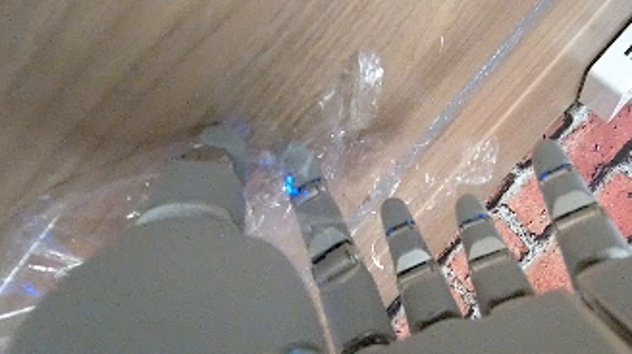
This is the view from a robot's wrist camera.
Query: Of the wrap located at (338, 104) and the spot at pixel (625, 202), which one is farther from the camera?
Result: the spot at pixel (625, 202)
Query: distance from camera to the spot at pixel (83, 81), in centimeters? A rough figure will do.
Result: 12 centimeters
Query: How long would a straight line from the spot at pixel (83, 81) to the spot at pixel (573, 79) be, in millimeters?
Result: 440 millimeters
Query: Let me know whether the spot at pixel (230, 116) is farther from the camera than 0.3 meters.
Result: no
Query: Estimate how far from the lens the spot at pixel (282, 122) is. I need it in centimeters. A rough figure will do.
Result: 17 centimeters
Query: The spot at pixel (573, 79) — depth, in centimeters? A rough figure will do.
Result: 41 centimeters
